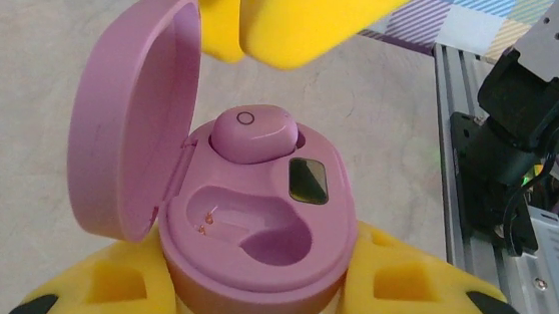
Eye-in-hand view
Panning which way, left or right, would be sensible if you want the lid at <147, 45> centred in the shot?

left

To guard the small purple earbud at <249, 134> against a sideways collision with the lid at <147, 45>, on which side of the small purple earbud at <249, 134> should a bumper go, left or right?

left

